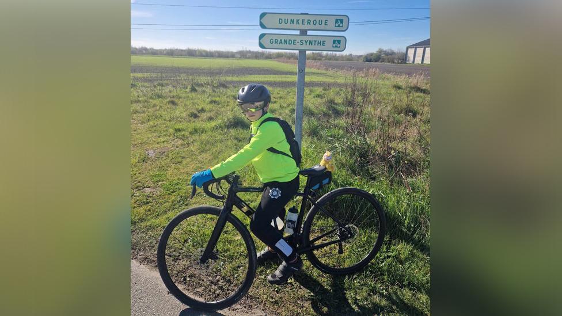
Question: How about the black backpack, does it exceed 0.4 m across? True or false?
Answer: false

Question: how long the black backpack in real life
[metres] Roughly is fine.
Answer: 0.4 m

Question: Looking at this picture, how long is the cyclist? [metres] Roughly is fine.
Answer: 1.4 m

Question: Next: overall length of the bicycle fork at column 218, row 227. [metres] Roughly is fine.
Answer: 0.6 m

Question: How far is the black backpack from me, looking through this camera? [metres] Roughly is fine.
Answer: 2.6 m

